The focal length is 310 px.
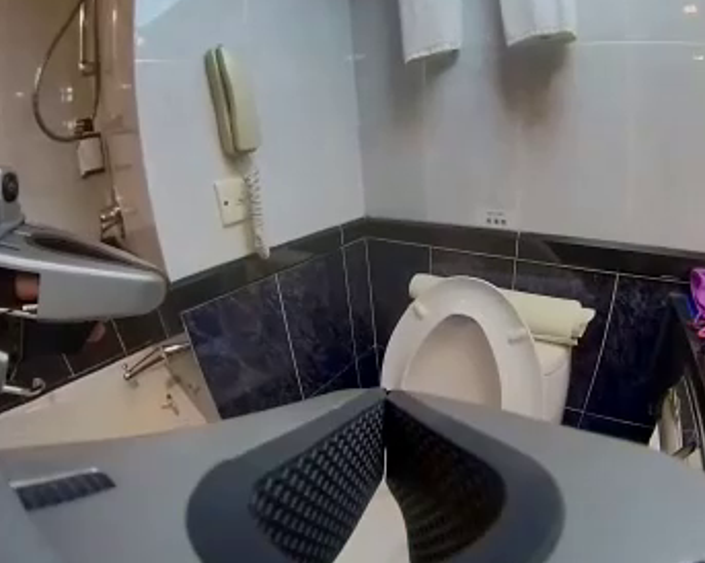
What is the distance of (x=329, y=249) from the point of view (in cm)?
85.5

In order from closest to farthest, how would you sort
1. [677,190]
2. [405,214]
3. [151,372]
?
[677,190] < [405,214] < [151,372]

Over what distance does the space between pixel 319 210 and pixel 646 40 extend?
824 mm

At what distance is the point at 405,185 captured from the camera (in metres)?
0.796

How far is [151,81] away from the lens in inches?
17.12

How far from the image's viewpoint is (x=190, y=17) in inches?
17.12

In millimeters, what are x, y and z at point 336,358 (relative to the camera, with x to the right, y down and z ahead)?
(-52, 241, 977)

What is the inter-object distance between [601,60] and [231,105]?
2.355 feet

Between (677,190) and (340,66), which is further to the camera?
(340,66)

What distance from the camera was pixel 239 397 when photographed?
2.404ft

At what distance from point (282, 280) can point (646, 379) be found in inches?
35.80

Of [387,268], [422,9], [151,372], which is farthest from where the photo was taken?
[151,372]

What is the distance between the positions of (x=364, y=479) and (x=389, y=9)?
92.4cm

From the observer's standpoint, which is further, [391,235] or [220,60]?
[391,235]

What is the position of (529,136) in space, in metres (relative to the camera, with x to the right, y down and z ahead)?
(0.371, -0.299, 0.543)

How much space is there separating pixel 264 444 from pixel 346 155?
84.8cm

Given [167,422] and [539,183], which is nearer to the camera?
[539,183]

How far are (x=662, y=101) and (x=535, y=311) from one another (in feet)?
1.628

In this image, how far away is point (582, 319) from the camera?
55.4 cm

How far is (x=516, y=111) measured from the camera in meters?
0.538

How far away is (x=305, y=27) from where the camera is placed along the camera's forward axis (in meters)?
0.612

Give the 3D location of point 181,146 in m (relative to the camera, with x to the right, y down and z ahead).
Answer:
(-0.323, -0.239, 0.513)

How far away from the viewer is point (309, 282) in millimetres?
826
